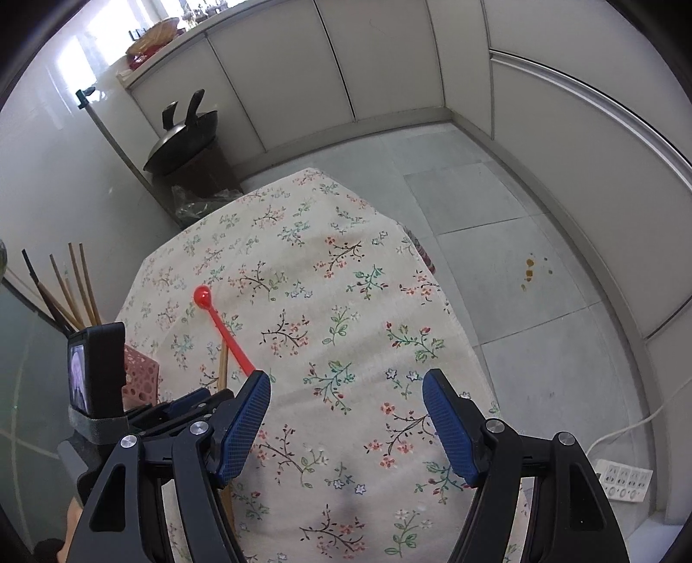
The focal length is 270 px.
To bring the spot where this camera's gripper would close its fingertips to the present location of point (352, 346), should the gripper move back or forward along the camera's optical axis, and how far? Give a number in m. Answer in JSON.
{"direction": "forward", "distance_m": 0.111}

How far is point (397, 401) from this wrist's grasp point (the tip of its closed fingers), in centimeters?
9.5

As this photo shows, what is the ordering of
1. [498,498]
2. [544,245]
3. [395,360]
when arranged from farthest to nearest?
1. [544,245]
2. [395,360]
3. [498,498]

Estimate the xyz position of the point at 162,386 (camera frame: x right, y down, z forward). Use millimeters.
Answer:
(-247, 110, 281)

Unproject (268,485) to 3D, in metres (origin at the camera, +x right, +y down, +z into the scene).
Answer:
(-0.071, 0.162, 0.192)

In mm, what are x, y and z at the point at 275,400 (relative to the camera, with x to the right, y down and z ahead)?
(-68, 91, 234)

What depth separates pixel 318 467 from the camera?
193 mm

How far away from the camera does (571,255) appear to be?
0.482m

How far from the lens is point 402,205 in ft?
2.329

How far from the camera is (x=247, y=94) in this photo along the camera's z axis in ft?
2.407

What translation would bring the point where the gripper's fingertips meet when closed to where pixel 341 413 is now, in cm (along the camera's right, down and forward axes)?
(-0.6, 5.5, 8.3)

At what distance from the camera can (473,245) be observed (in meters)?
0.577

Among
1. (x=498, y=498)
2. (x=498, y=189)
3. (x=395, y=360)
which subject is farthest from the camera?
(x=498, y=189)

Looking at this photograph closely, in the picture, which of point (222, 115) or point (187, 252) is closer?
point (187, 252)

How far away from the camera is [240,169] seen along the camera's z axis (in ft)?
3.361

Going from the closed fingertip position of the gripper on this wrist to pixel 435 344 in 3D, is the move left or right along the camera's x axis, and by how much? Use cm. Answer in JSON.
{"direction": "right", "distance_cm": 7.3}

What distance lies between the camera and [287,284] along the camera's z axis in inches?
11.87

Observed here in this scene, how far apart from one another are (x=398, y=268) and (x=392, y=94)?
0.987 metres

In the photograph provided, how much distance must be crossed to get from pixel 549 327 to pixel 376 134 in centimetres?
99.4

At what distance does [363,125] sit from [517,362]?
1040mm

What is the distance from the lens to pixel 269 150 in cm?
97.7

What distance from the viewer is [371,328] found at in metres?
0.243

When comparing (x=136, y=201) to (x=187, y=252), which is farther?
(x=136, y=201)

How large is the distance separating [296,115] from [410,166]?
0.512 metres

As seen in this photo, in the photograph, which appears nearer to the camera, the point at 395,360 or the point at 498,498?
the point at 498,498

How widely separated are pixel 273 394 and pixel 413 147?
97.8cm

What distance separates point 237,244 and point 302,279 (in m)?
0.142
